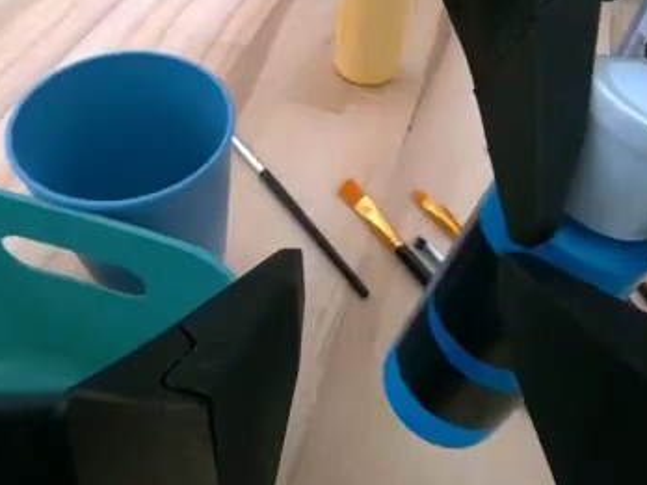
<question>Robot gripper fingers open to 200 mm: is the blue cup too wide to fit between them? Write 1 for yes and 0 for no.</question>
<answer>0</answer>
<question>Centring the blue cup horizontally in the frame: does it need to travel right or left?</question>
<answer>right</answer>
